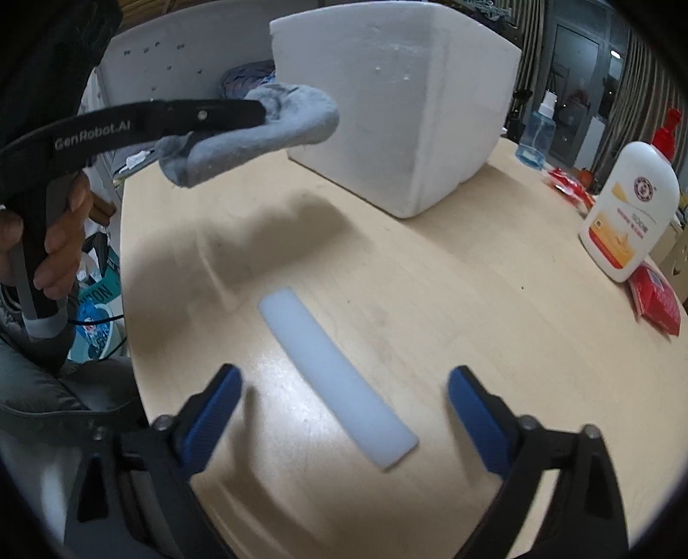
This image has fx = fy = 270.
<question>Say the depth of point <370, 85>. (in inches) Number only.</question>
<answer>5.0</answer>
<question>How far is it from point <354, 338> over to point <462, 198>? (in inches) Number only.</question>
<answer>6.7</answer>
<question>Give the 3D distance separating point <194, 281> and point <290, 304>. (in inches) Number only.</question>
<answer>2.9</answer>
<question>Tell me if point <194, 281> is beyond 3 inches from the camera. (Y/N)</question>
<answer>Y</answer>
